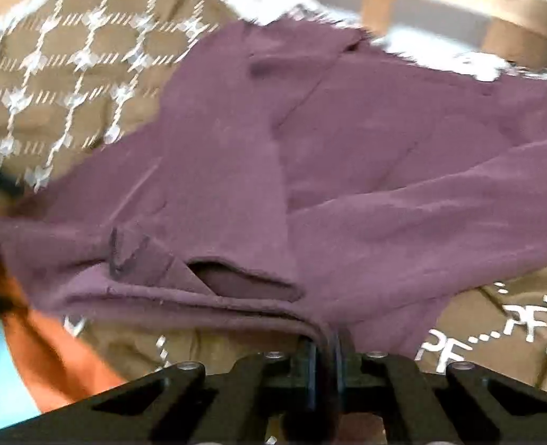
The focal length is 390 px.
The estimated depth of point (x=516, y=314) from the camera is twenty-three centimetres.
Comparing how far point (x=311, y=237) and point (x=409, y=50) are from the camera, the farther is point (x=409, y=50).
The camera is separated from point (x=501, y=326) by twenty-three centimetres.
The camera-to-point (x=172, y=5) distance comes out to fifty-two centimetres.
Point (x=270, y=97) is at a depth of forty-one centimetres.
